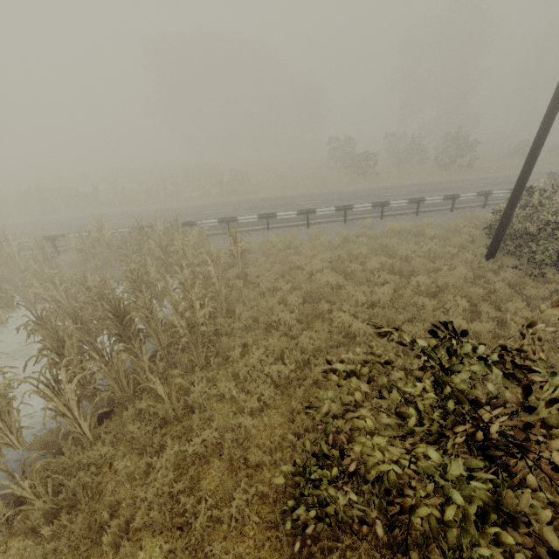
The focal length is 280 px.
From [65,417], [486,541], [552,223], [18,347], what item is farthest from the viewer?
[18,347]

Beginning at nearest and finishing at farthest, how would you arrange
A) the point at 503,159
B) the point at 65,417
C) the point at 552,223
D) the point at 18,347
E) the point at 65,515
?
the point at 65,515
the point at 65,417
the point at 552,223
the point at 18,347
the point at 503,159

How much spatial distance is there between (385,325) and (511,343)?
8.67 feet

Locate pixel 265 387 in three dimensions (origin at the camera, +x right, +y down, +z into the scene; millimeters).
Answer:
(-293, 2190, 5676)

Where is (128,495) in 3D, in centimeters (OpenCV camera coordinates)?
(-237, 340, 440)

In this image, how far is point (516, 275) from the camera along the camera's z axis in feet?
28.6

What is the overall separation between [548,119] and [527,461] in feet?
31.2

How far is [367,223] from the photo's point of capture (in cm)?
1338

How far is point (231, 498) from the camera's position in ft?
13.5

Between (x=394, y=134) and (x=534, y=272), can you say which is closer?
(x=534, y=272)

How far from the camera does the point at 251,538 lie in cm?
385

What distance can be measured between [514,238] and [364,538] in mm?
10421

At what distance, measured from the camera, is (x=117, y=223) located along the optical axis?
54.4ft

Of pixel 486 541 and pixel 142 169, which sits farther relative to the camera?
pixel 142 169

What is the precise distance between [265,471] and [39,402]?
5507mm

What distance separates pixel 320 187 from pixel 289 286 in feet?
53.1

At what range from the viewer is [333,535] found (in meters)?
3.82

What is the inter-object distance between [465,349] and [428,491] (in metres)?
1.32

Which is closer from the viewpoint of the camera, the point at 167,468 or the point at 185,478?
the point at 185,478

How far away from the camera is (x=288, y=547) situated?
356 cm

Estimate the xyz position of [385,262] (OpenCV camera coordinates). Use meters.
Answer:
(3.85, -0.62, 10.15)

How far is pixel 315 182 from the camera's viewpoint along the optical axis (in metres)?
24.1
